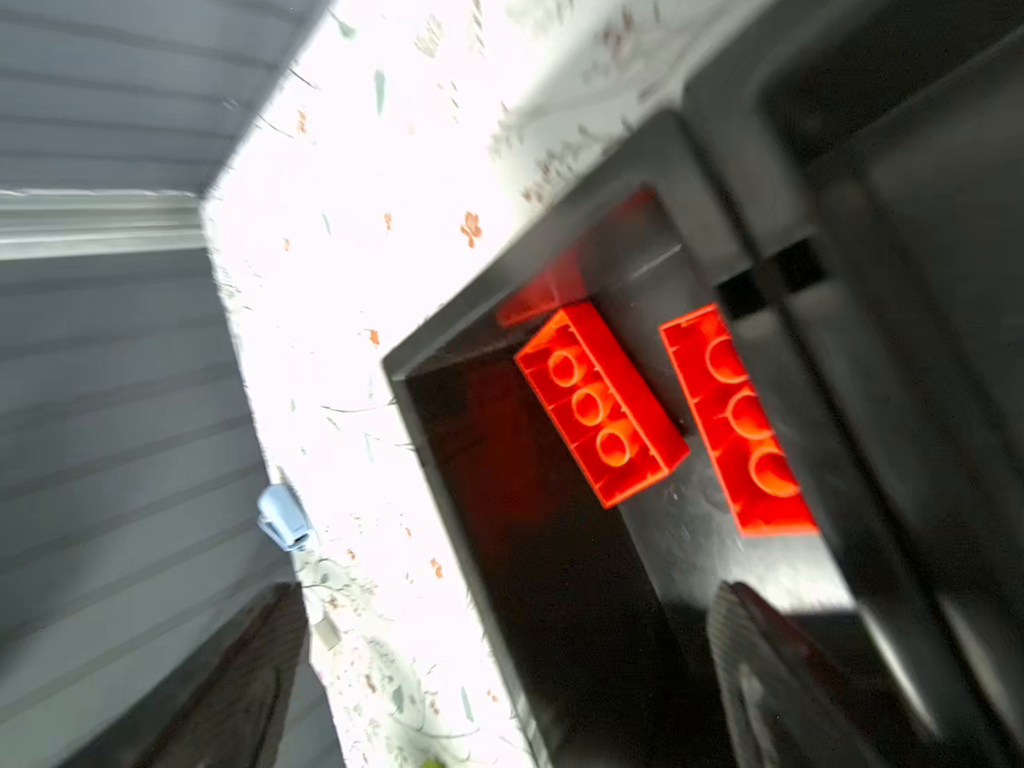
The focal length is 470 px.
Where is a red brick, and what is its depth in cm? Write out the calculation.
Location: (600, 403)
Endpoints: (556, 427), (640, 376)
Apparent span = √((640 − 556)² + (427 − 376)²) = 98 px
Real span ≈ 3.6 cm
Depth = focal length × real span / apparent span = 470 × 3.6 / 98 = 17.3 cm
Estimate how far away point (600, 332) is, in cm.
17.7
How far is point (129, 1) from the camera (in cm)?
27.6
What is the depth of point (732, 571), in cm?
17.3
